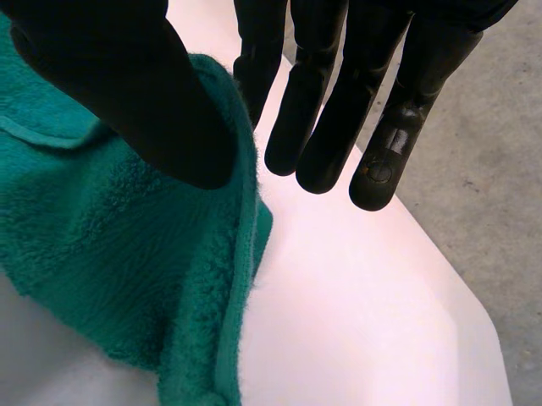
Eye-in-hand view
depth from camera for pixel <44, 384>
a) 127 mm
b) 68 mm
a
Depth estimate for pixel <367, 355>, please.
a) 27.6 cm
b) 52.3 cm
a
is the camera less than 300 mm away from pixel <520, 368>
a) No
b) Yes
a
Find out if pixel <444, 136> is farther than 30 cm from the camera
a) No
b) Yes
b
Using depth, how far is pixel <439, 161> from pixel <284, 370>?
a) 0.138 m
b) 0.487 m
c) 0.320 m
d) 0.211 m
b
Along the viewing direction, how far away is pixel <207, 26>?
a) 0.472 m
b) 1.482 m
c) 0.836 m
a
